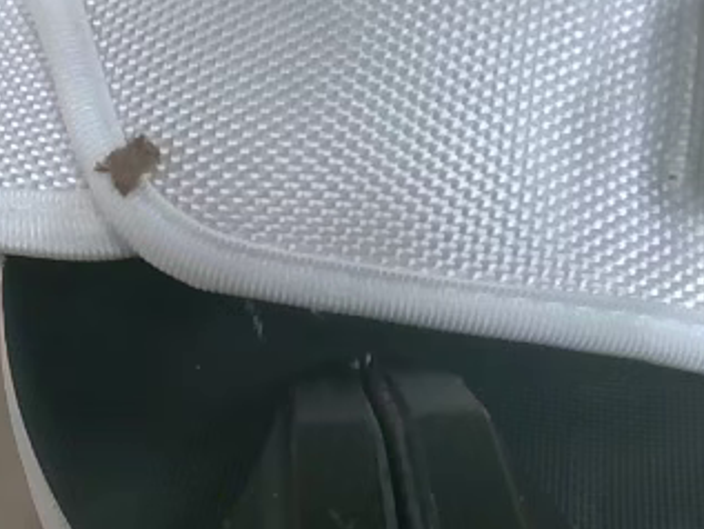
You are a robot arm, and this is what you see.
The spot at (376, 30): less than 200 millimeters from camera?
Answer:
yes
What's the camera depth reading for the spot at (112, 501)?
Answer:
90 millimeters
Give me the depth of the spot at (396, 112).
Answer:
103 millimeters
What's the distance from my viewpoint to the spot at (625, 56)?
Answer:
109 millimeters
Find out if the spot at (629, 443) is farther than 200 millimeters from the camera
Answer:
no
What's the distance from my viewpoint to the spot at (25, 381)?
Answer:
97 millimeters
